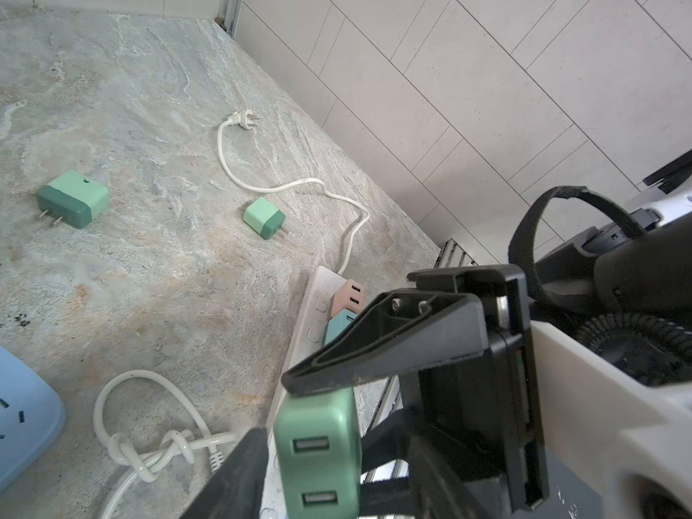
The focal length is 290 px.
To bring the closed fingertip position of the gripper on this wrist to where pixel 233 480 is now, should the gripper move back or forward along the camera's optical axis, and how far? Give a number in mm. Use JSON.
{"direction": "back", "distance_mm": 28}

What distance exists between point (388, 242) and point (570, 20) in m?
0.430

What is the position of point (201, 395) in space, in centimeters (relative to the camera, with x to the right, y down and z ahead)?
(-14.3, 12.6, 27.6)

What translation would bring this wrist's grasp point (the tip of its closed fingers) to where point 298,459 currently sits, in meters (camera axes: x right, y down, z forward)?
(-0.013, 0.008, 0.005)

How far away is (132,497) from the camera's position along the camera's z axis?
213mm

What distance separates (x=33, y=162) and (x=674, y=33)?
85.2 centimetres

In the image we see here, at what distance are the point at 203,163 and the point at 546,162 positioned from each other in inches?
24.46

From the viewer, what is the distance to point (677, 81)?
0.475m

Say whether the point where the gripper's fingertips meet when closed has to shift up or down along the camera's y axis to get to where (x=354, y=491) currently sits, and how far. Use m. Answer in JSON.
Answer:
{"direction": "down", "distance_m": 0.023}

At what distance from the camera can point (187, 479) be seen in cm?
23.7

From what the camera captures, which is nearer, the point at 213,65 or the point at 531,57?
the point at 531,57

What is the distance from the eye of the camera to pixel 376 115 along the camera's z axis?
68.2 centimetres

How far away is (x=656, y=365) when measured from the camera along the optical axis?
0.442ft

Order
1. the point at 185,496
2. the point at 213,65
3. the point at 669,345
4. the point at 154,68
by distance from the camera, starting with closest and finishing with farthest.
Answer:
the point at 669,345 < the point at 185,496 < the point at 154,68 < the point at 213,65

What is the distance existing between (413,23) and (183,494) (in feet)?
2.435

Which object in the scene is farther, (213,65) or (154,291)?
(213,65)

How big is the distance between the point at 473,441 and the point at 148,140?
489 millimetres

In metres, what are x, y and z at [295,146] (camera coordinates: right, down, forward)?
(-0.103, -0.206, 0.583)

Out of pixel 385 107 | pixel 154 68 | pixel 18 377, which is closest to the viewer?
pixel 18 377

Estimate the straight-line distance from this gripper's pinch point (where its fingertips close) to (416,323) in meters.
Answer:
0.052

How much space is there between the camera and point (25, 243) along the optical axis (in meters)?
0.265

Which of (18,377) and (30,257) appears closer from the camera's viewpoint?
(18,377)

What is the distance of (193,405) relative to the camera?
10.53 inches

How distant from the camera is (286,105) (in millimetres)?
646

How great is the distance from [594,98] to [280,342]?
63.5cm

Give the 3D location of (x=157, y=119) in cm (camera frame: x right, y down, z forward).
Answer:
(-28.0, -19.3, 43.2)

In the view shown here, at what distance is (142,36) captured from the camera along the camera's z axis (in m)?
0.510
